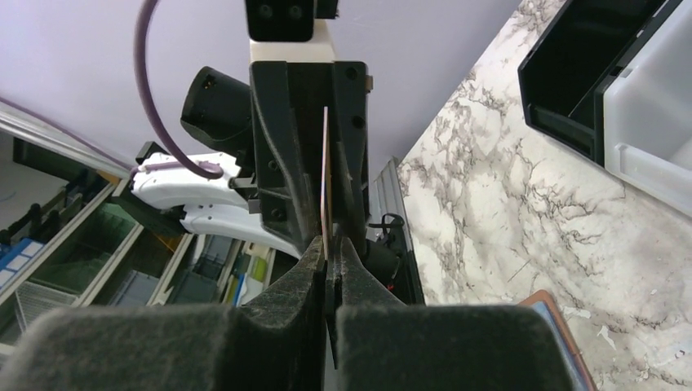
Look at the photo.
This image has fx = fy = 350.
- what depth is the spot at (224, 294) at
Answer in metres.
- Maybe 2.250 m.
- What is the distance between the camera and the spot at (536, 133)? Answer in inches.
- Its depth is about 15.8 in.
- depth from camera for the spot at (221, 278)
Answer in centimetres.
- Roughly 234.1 cm.
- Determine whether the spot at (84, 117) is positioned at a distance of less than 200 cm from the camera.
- yes
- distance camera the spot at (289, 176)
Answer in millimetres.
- It's 175 mm away.
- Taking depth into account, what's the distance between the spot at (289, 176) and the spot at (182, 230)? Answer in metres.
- Looks like 0.409 m.
